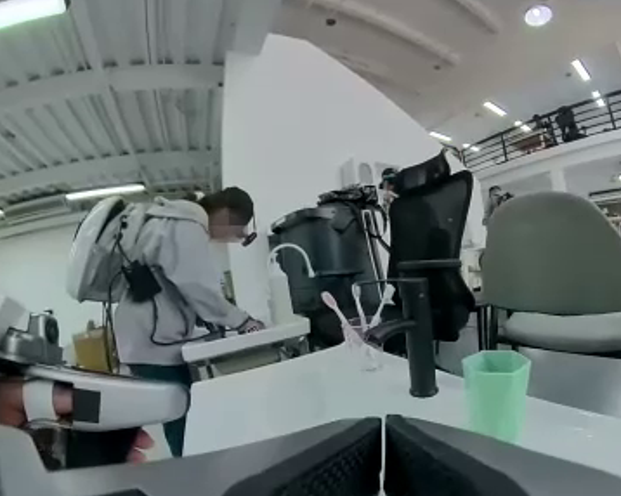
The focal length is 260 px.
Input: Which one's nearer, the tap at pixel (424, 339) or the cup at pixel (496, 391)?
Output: The cup is closest.
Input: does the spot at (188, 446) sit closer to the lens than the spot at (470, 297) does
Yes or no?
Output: yes
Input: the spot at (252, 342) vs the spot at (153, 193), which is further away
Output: The more distant is the spot at (153, 193).
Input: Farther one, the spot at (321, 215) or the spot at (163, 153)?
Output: The farther one is the spot at (163, 153).
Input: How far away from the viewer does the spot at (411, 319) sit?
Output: Around 32.7 cm.
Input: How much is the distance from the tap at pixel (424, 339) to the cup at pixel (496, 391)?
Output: About 15.2 cm.
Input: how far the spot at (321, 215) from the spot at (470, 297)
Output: I get 86.2 cm.
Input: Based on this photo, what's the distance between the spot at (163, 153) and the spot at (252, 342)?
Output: About 345.6 cm apart.
